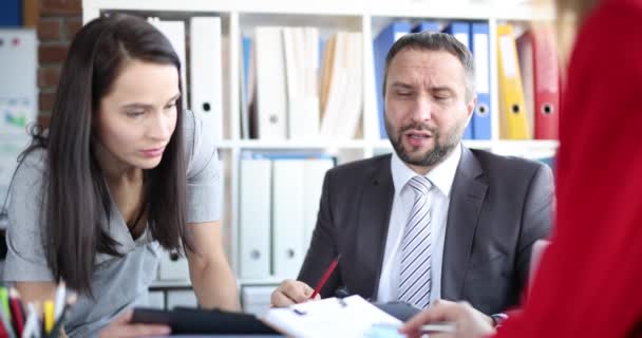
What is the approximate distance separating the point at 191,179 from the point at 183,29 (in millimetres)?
759

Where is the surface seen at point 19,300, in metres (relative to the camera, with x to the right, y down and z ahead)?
(-0.37, 0.16, 0.79)

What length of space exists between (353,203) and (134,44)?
0.70 metres

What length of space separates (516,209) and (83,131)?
3.25 feet

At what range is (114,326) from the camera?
85 centimetres

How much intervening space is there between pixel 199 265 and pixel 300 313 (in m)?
0.68

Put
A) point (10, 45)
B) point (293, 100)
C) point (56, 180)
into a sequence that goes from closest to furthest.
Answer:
1. point (56, 180)
2. point (293, 100)
3. point (10, 45)

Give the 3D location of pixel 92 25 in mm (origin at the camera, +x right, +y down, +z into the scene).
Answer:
(-459, -287, 1284)

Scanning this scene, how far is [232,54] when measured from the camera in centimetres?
218

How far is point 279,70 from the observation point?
7.16 ft

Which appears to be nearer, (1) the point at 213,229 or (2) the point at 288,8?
(1) the point at 213,229

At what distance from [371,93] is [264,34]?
0.42m

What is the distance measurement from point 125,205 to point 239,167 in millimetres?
717

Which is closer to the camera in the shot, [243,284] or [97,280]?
[97,280]

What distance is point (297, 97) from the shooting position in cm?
218

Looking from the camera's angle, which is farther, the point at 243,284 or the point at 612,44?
the point at 243,284

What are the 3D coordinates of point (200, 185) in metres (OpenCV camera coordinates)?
(-0.29, 0.04, 1.55)

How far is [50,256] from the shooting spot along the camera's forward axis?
1.24 m

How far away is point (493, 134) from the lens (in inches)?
89.1

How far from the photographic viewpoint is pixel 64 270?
1.26 metres

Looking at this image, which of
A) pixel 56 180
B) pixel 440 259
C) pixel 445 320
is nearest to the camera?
pixel 445 320

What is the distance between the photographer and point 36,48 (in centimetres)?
260

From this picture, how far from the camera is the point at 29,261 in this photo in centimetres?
123
